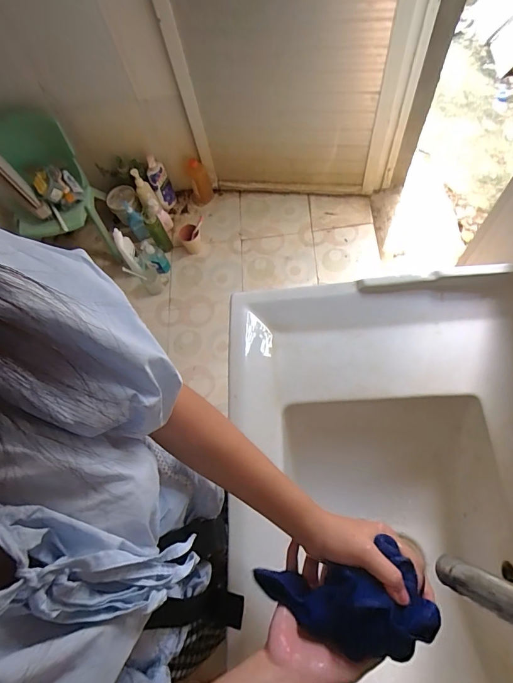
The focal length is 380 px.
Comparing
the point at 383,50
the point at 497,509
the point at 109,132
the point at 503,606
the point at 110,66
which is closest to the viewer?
the point at 503,606

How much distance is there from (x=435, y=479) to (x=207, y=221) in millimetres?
1367

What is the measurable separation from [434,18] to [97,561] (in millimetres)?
1377

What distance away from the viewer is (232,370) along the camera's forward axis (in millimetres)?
566

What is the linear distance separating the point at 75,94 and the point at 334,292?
134.0cm

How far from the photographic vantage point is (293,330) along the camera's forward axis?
595mm

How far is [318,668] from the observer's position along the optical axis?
1.126 feet

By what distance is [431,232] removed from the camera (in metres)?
1.53

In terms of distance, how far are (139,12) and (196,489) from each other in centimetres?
131.6

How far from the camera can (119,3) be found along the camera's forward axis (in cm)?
108.2

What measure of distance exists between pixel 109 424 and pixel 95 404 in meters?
0.02

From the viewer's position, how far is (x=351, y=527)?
0.37 meters

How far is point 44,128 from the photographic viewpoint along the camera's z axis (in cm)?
137.0

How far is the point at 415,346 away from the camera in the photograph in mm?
563

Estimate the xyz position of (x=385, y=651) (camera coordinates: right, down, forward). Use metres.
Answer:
(0.114, 0.273, 0.338)

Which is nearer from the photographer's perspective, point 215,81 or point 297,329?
point 297,329

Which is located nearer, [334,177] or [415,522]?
[415,522]

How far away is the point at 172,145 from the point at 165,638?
1.55m

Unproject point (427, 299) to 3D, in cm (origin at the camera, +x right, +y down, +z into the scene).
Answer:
(25.6, -6.3, 57.4)

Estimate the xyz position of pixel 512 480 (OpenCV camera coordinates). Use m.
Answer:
(0.343, 0.187, 0.516)

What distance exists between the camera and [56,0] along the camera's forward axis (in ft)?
3.65

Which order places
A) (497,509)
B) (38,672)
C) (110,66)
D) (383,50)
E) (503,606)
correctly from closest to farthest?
(38,672) → (503,606) → (497,509) → (383,50) → (110,66)

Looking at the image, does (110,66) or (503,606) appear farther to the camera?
(110,66)
